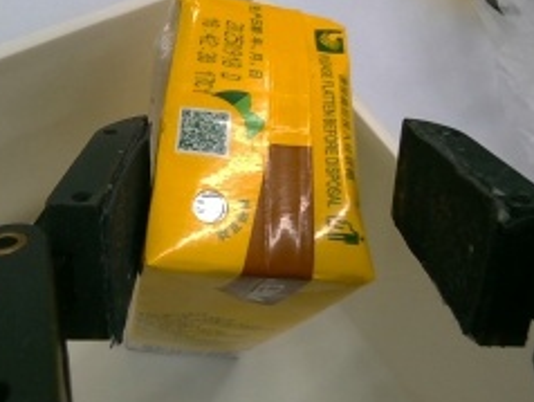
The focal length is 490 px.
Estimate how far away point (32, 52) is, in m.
0.129
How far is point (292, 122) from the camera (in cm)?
9.5
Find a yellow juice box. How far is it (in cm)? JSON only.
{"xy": [256, 158], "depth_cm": 9.1}
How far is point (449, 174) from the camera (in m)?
0.083
